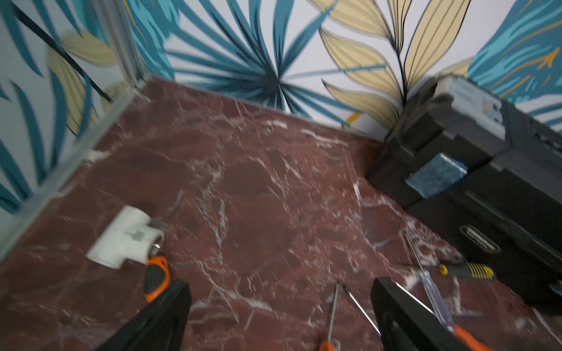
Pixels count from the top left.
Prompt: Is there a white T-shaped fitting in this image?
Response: yes

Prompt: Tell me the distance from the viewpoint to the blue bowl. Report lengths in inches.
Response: not in this picture

